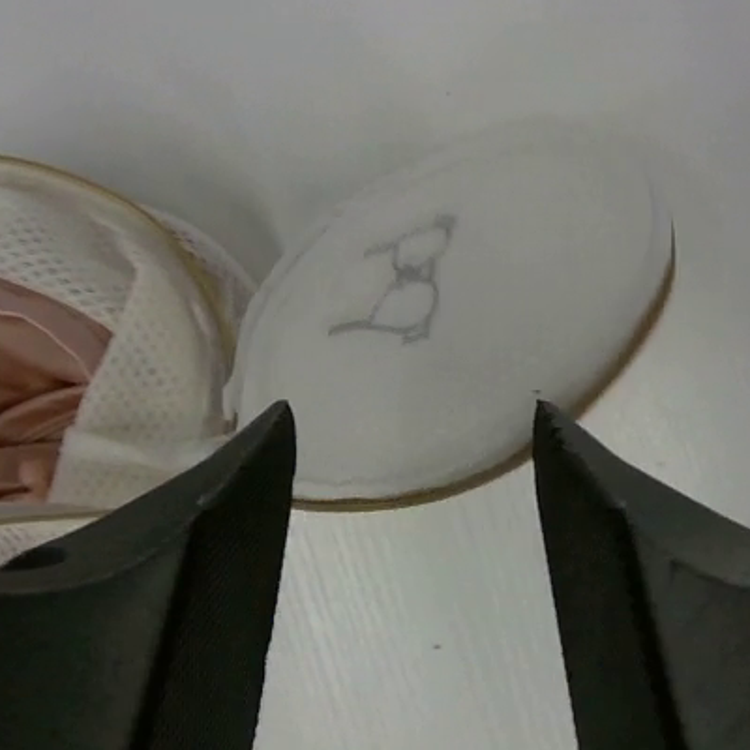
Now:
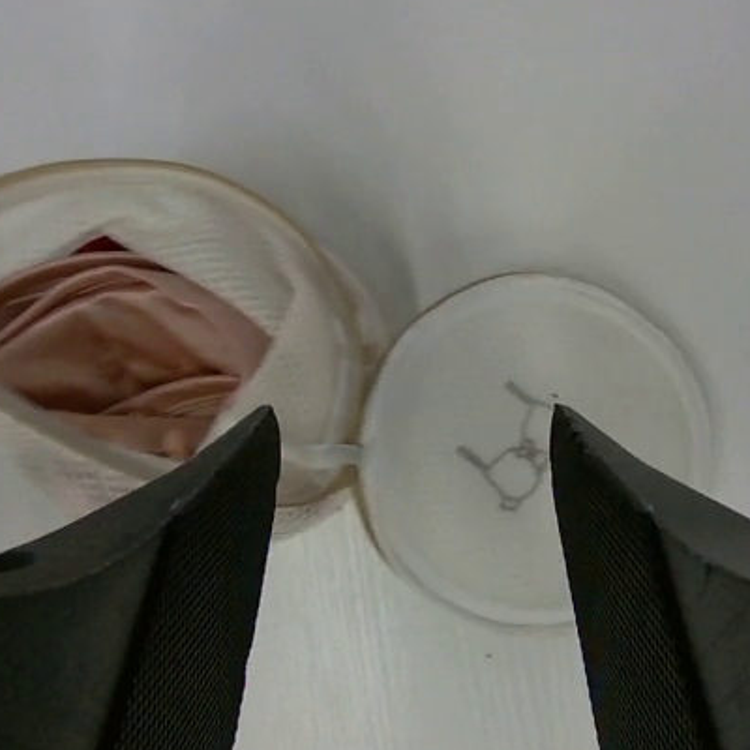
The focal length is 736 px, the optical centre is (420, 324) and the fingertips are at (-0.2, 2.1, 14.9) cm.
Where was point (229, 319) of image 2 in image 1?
[60, 319]
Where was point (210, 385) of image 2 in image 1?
[66, 399]
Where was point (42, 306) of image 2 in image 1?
out of view
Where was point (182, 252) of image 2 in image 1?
out of view
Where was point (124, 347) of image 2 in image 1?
out of view
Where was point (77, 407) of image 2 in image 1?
out of view
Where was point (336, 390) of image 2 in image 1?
[202, 383]
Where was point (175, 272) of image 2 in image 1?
out of view
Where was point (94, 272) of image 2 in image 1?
out of view
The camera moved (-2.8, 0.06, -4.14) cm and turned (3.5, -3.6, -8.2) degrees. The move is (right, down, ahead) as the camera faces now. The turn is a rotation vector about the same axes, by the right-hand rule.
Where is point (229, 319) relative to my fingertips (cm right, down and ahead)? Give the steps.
Same point in image 1: (60, 319)
Lens distortion: small
Without the rotation = (60, 319) rotated by (-3.5, 3.6, 8.2) degrees = (117, 317)
Disparity in x = 117 - 229 = -112 px
Pixels from centre = 117 - 420 = -303 px
Depth = (focal length · move right - pixels from centre · move ahead) / disparity = (736 · (-2.8) - (-303) · (-4.14)) / (-112) = (-2060.8 - 1254.42) / (-112) = -3315.22 / (-112) = 29.6 cm
Right of the camera = (x - centre x) · depth / focal length = (229 - 420) · 29.6 / 736 = -7.7 cm
Down from the camera = (y - centre y) · depth / focal length = (319 - 324) · 29.6 / 736 = -0.2 cm
Offset = (right, down, depth) - fingertips = (-7.7, -0.2, 29.6) - (-0.2, 2.1, 14.9) = (-7.5, -2.3, 14.7) cm
Would the fingertips close on that exact spot? no
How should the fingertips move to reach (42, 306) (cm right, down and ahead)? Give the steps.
Same point in image 1: out of view, so can't triangulate
Estimated depth ≈ 29.0 cm
Right of the camera = (x - centre x) · depth / focal length = (42 - 420) · 29.0 / 736 = -14.9 cm
Down from the camera = (y - centre y) · depth / focal length = (306 - 324) · 29.0 / 736 = -0.7 cm
Offset = (right, down, depth) - fingertips = (-14.9, -0.7, 29.0) - (-0.2, 2.1, 14.9) = (-14.7, -2.8, 14.1) cm
Would the fingertips close on that exact spot? no
